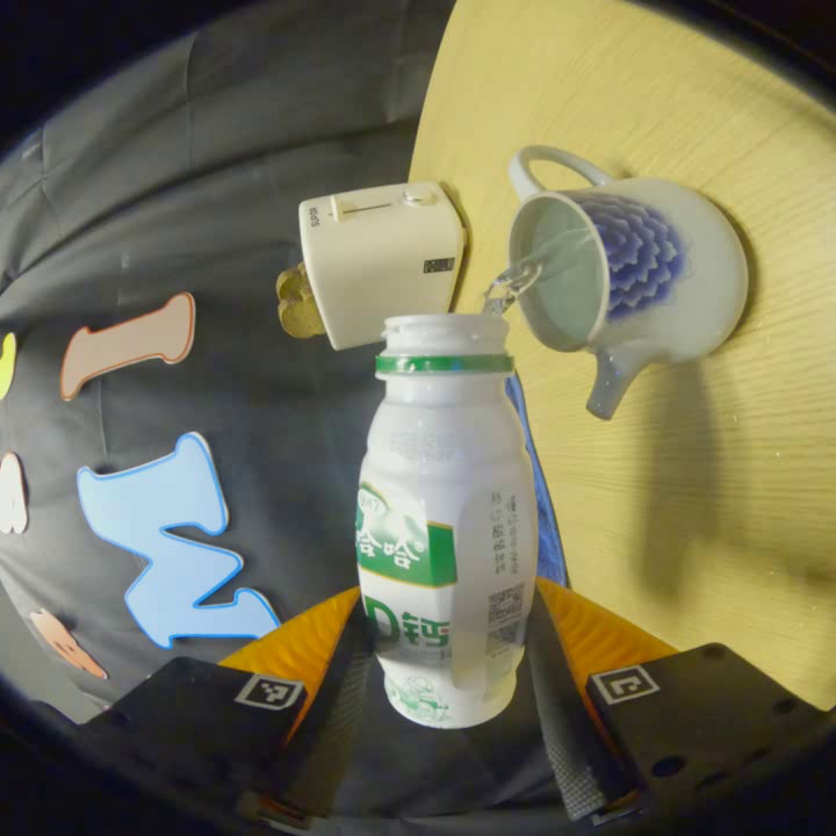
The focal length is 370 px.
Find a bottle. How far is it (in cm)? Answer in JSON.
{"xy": [444, 509], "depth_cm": 8.9}
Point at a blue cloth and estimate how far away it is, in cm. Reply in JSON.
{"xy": [553, 555], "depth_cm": 32.4}
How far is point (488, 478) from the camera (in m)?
0.093
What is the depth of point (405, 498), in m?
0.092
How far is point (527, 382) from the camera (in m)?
0.336
